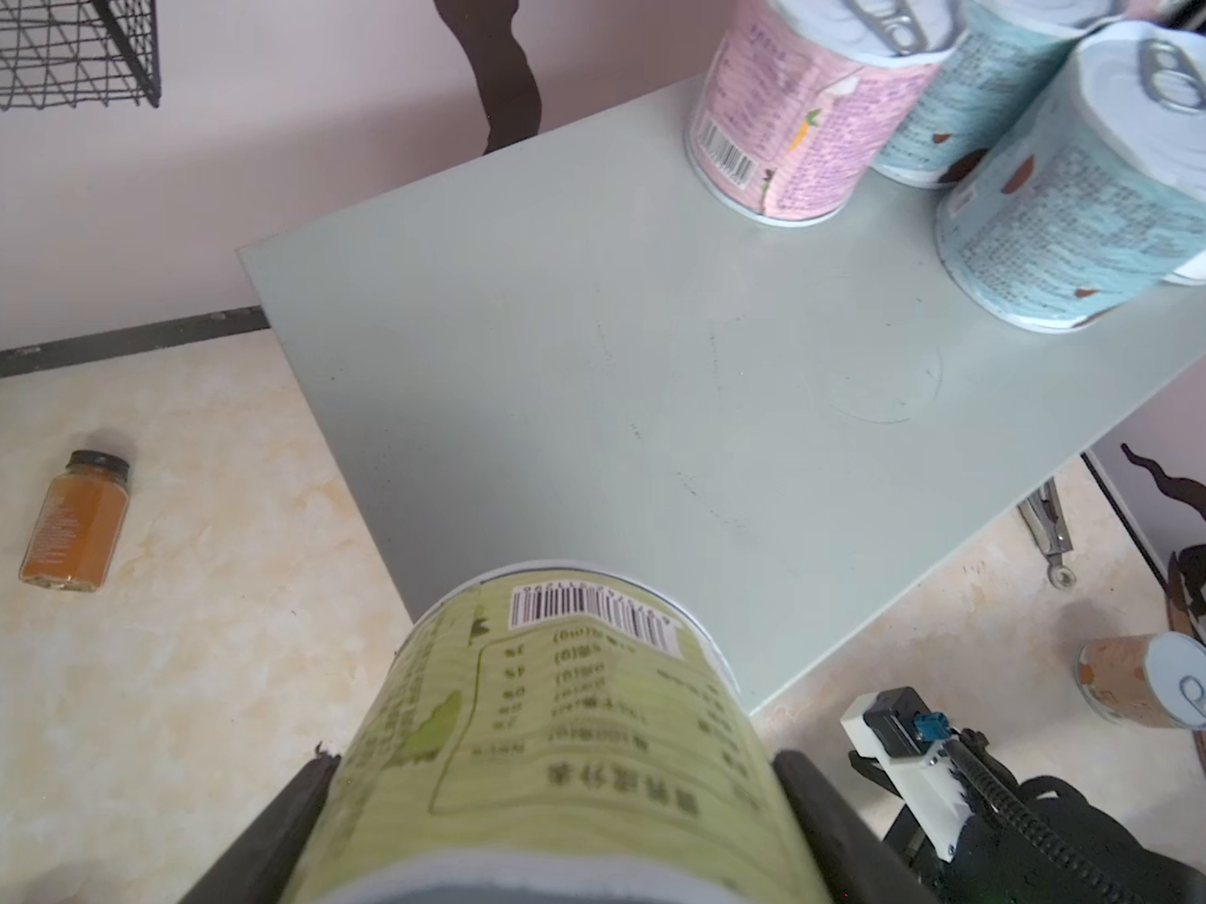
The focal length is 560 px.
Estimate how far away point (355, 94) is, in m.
0.460
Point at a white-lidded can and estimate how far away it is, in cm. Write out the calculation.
Position in the image: (1154, 150)
Opposite edges: (1051, 83), (1171, 270)
Apparent size = sqrt((1171 - 1051)^2 + (270 - 83)^2) = 222 px
Actual size ≈ 7.1 cm
Depth = focal length * actual size / apparent size = 560 * 7.1 / 222 = 17.9 cm
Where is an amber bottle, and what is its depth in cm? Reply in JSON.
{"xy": [80, 513], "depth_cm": 45.9}
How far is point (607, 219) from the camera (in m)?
0.217
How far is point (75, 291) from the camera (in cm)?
52.8
